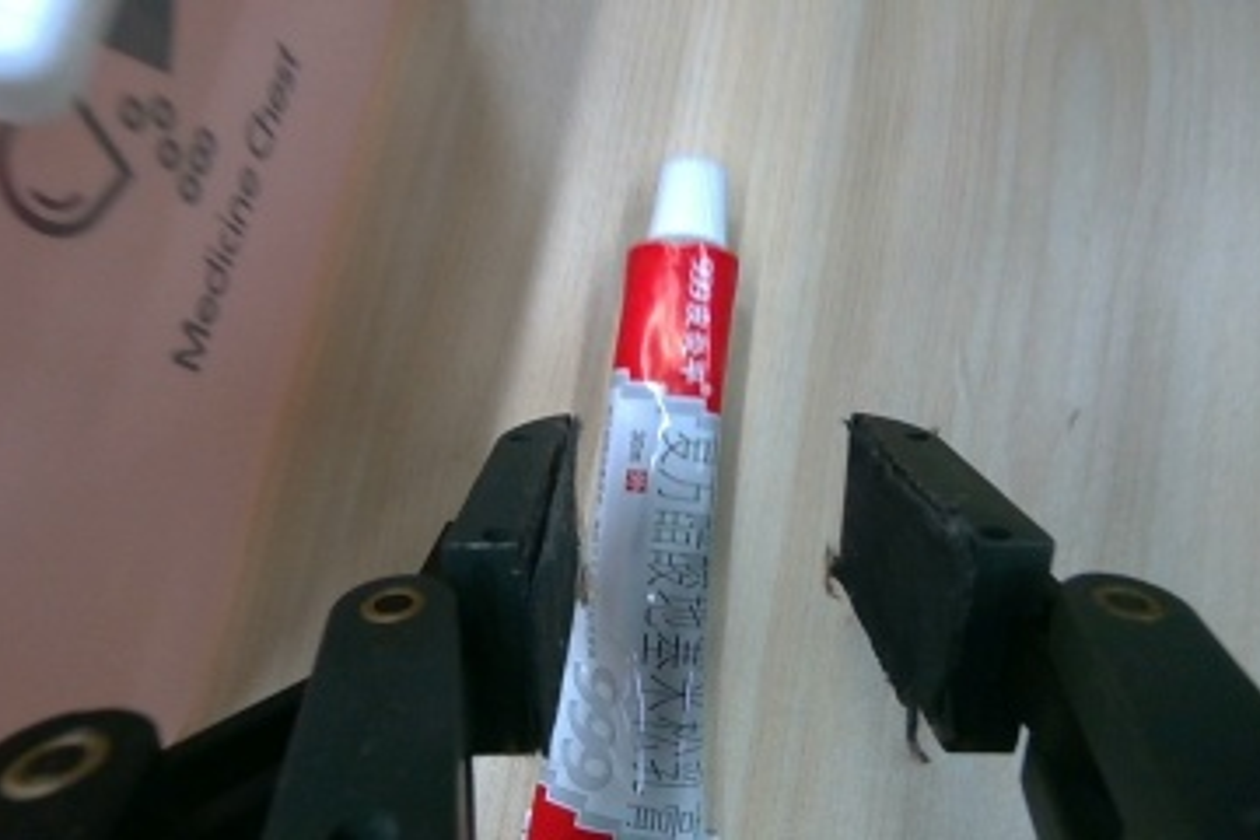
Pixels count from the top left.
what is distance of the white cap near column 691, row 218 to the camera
13.7 cm
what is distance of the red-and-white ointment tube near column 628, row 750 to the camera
12.3 cm
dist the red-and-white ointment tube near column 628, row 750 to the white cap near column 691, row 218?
9.2 cm
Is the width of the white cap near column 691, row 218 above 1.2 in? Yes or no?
no
